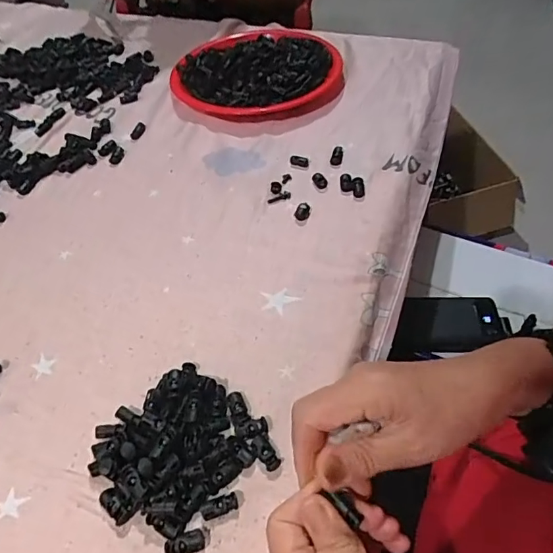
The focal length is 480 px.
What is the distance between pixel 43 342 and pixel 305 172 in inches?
13.77

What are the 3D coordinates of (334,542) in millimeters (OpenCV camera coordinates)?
(31, 143, 262)

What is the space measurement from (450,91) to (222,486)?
0.656 meters

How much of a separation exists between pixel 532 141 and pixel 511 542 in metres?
1.546

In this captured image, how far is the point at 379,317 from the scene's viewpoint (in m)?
0.482

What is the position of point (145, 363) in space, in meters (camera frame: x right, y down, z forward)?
(-0.121, 0.080, 0.448)

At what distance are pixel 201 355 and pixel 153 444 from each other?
9.2cm

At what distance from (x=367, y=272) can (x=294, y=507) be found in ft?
0.861

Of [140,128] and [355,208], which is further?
[140,128]

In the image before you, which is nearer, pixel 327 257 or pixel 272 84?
pixel 327 257

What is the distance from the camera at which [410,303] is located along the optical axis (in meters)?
0.622

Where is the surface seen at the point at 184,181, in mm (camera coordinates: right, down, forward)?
(-116, -120, 605)

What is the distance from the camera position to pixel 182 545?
0.343m

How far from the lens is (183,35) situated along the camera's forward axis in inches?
34.61

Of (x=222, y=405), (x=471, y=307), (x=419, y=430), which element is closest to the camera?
(x=419, y=430)

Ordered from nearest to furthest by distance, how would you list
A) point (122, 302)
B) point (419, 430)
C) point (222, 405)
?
point (419, 430) < point (222, 405) < point (122, 302)

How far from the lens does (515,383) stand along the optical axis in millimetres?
291

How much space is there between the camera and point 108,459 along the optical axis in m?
0.370

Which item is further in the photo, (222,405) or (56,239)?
(56,239)

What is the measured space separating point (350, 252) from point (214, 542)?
11.73 inches

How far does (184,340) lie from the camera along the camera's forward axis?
0.462 metres

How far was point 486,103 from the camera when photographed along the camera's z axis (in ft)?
4.788

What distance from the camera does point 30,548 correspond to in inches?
14.13
